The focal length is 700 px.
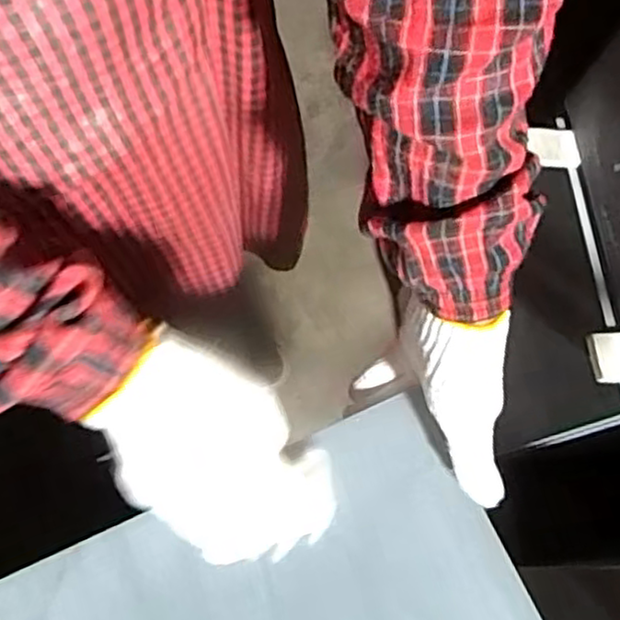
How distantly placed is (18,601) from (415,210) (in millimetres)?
331

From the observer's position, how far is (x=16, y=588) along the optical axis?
42.0cm

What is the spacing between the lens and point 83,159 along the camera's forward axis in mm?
430

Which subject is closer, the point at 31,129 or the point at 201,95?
the point at 31,129

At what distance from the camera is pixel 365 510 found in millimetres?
442

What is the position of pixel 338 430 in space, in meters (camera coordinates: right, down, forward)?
(0.019, 0.080, 0.457)

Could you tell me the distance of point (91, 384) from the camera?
33.8 cm

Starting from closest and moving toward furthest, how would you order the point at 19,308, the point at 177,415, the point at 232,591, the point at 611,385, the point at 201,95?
1. the point at 19,308
2. the point at 177,415
3. the point at 232,591
4. the point at 201,95
5. the point at 611,385

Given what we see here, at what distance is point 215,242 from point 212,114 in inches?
5.42

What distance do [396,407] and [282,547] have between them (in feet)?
0.385

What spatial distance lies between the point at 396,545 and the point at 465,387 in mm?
117

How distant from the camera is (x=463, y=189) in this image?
325 mm

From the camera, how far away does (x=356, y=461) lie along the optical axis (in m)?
0.451

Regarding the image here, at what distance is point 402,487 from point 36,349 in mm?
249

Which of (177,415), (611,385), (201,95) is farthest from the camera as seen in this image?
(611,385)

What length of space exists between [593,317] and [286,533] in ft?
1.292

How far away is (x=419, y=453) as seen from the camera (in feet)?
1.494

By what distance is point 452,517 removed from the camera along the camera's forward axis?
1.455ft

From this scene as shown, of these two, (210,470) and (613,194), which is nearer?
(210,470)

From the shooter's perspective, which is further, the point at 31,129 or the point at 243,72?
the point at 243,72

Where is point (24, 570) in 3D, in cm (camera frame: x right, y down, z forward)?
(-17.8, 16.3, 42.5)

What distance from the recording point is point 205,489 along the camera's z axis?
15.80 inches

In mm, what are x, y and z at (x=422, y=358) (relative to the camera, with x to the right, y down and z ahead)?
(66, 29, 410)
